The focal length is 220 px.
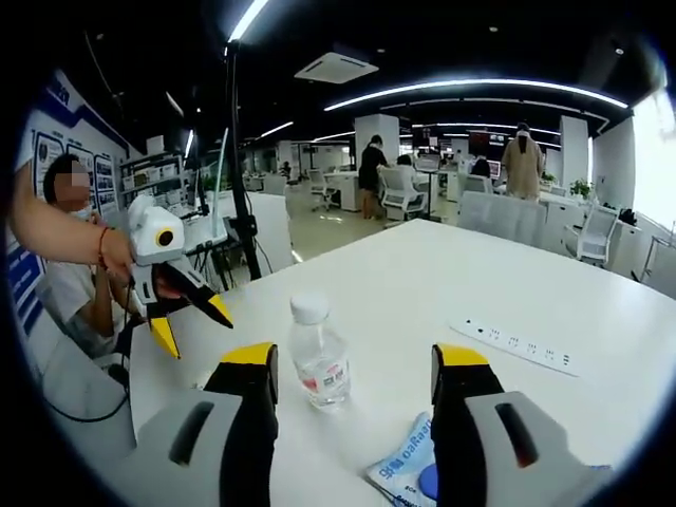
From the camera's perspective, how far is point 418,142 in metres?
3.279

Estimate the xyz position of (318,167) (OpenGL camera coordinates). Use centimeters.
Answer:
(-79.8, 198.0, -537.6)

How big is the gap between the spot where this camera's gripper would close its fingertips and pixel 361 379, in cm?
20.9

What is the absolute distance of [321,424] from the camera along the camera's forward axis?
0.701ft

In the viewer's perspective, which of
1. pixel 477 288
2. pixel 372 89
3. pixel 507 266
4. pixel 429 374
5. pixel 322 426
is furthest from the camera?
pixel 372 89

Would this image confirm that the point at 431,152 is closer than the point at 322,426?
No

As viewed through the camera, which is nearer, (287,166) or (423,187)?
(423,187)

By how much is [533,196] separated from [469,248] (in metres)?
2.000

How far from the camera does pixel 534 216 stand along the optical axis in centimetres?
73.6

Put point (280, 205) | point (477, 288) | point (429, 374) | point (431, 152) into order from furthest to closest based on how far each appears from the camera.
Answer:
point (431, 152), point (280, 205), point (477, 288), point (429, 374)

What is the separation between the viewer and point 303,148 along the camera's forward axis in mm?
5125

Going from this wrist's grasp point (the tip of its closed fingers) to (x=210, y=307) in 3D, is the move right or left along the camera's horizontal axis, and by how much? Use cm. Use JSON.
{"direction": "left", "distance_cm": 19.1}

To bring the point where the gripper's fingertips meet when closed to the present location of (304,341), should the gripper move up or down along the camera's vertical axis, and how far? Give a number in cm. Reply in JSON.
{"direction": "down", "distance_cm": 3.2}

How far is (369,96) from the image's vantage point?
4068 mm

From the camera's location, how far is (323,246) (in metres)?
2.863

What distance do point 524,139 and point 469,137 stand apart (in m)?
1.088

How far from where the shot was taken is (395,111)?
5.154 meters

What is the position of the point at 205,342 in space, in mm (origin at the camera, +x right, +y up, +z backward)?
(-280, -189, -335)

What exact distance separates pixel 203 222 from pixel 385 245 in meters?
0.620

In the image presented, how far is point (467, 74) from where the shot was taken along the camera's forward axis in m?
2.571

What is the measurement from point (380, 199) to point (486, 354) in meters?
3.400

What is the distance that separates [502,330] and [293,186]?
17.449ft

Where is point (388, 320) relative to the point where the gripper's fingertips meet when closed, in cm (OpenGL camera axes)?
(6.2, -8.9, -28.0)

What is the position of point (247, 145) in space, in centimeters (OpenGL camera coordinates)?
(-249.2, 244.6, -463.3)

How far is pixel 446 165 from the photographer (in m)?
4.798

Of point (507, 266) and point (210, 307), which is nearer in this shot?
point (210, 307)

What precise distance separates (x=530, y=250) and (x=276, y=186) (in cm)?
273.2
